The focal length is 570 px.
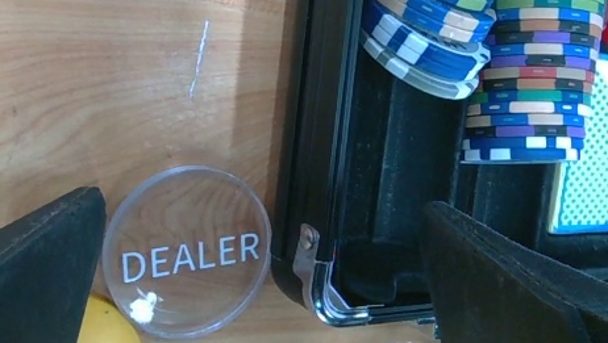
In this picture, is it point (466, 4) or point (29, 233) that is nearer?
point (29, 233)

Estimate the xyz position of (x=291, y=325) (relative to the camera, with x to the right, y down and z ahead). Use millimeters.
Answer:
(-5, 50, 190)

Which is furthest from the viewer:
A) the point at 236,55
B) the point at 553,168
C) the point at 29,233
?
the point at 553,168

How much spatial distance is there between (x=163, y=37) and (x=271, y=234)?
2.63 inches

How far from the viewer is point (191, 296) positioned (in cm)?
16.7

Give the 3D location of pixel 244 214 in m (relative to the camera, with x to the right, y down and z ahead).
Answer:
(-0.018, 0.013, 0.171)

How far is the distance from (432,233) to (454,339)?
0.03 m

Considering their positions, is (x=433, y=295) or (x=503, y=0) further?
(x=503, y=0)

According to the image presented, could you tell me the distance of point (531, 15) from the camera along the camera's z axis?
0.542 feet

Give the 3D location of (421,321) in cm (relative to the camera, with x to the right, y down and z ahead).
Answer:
(3.4, 4.4, 17.3)

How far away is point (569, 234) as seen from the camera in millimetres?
215

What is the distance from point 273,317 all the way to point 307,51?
0.09m

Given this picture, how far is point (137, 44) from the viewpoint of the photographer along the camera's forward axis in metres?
0.15

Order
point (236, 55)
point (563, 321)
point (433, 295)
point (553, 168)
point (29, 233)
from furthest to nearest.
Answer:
point (553, 168) → point (236, 55) → point (433, 295) → point (29, 233) → point (563, 321)

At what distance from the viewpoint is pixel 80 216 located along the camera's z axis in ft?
0.42

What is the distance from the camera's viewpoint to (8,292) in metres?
0.09

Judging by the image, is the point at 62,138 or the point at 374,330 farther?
the point at 374,330

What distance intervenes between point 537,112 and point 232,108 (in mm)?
88

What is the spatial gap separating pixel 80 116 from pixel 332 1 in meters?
0.07

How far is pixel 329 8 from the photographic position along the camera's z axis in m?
0.15

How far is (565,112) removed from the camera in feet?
0.55

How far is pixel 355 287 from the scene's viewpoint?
155 mm

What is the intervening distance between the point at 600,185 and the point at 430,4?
114 millimetres
